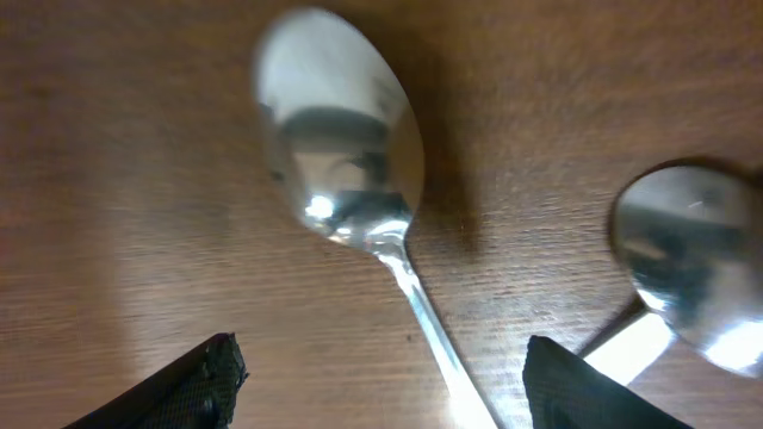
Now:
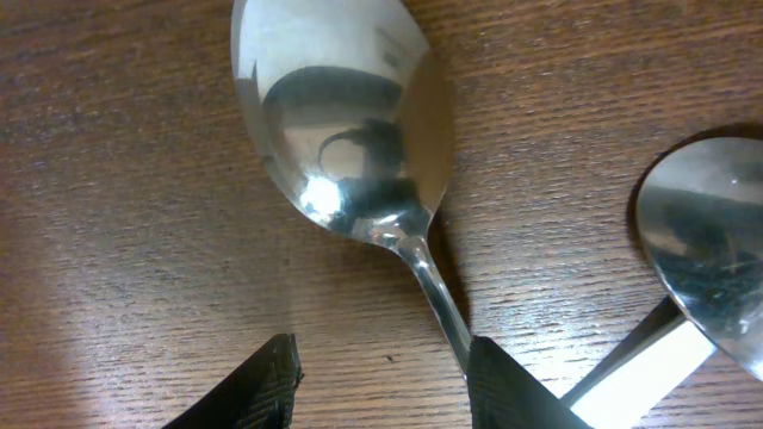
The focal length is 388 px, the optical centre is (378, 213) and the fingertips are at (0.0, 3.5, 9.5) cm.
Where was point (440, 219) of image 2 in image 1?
[457, 224]
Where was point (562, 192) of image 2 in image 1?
[555, 205]
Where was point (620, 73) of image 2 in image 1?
[604, 113]
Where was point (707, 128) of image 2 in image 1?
[673, 158]
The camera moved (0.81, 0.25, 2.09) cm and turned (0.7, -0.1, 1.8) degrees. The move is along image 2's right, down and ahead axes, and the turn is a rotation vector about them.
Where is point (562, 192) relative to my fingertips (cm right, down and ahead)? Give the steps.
Same point in image 1: (555, 205)
Lens distortion: small, but the parallax is too slight for a reliable depth
Depth ≈ 8.9 cm
Right of the camera = (x − centre x) × depth / focal length = (562 − 378) × 8.9 / 388 = 4.2 cm
Down from the camera = (y − centre y) × depth / focal length = (192 − 213) × 8.9 / 388 = -0.5 cm
Offset = (right, down, depth) − fingertips = (4.2, -0.5, 8.9) − (0.0, 3.5, 9.5) = (4.2, -4.0, -0.6) cm
If I closed now, would that point be between the fingertips? no
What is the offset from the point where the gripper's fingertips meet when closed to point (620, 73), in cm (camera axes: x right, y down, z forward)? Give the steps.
Same point in image 1: (604, 113)
Lens distortion: small
Without the rotation = (604, 113) rotated by (-0.7, 0.1, -1.8) degrees = (601, 111)
Shift in y = 111 − 73 = 38 px
Pixels from centre = 111 − 213 = -102 px
Depth = (focal length × move down − pixels from centre × move ahead) / shift = (388 × 0.25 − (-102) × 2.09) / 38 = (97 − (-213.18)) / 38 = 310.18 / 38 = 8.2 cm
Right of the camera = (x − centre x) × depth / focal length = (620 − 378) × 8.2 / 388 = 5.1 cm
Down from the camera = (y − centre y) × depth / focal length = (73 − 213) × 8.2 / 388 = -3.0 cm
Offset = (right, down, depth) − fingertips = (5.1, -3.0, 8.2) − (0.0, 3.5, 9.5) = (5.1, -6.5, -1.3) cm
If I closed now, would that point be between the fingertips? no
